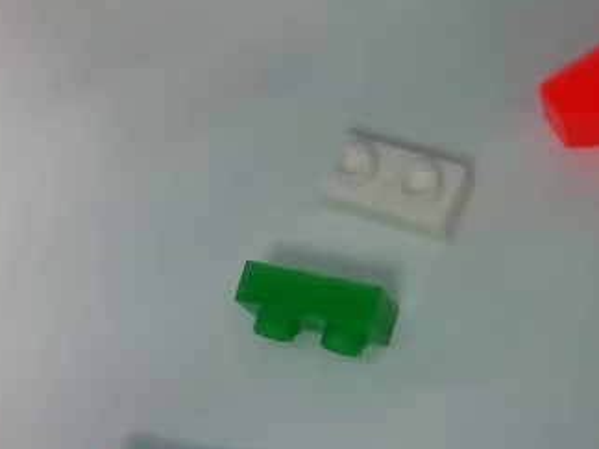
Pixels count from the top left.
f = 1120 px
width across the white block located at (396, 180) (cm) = 2
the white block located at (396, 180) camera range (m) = 0.25
